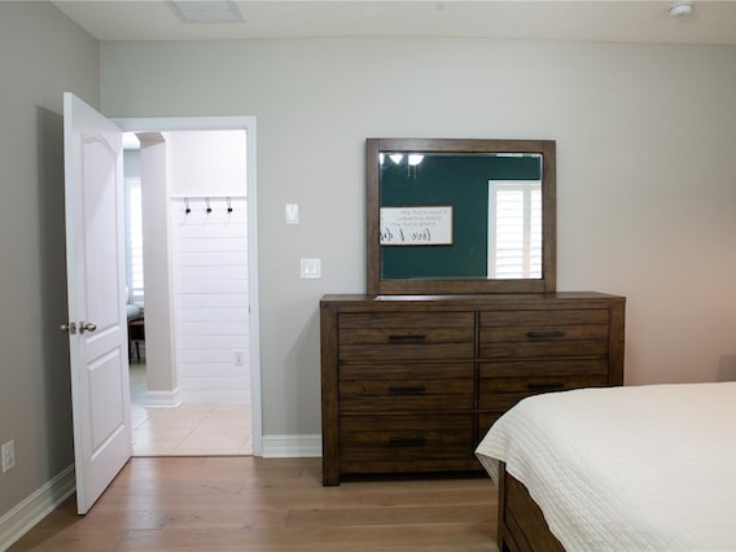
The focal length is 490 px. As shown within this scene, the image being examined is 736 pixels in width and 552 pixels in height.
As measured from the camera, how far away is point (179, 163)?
4023mm

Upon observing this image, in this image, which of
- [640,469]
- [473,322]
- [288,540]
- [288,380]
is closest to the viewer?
[640,469]

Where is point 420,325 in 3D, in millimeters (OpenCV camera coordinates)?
(279, 264, 2564)

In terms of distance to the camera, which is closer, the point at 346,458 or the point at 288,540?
the point at 288,540

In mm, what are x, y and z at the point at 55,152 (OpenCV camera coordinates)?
(-1616, -640, 2572)

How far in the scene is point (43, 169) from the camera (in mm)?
2486

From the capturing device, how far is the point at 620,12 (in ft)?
8.37

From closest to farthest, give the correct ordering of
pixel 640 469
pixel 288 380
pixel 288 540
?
1. pixel 640 469
2. pixel 288 540
3. pixel 288 380

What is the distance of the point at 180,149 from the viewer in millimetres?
4011

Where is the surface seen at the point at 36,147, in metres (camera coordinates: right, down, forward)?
(-1.62, -0.63, 2.43)

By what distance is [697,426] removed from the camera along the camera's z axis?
143 centimetres

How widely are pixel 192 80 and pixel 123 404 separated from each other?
77.7 inches

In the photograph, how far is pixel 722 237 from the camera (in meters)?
3.03

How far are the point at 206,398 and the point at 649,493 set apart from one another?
373 cm

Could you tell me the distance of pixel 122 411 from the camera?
115 inches

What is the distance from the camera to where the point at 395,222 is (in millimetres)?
2898

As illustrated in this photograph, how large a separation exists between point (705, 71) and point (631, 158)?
28.3 inches

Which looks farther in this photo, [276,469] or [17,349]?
[276,469]

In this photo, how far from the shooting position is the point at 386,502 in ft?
8.02

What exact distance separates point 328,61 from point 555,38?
1364 mm

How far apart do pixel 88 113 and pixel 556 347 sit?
2705mm

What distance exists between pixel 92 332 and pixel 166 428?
1350mm

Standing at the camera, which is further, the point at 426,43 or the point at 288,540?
the point at 426,43
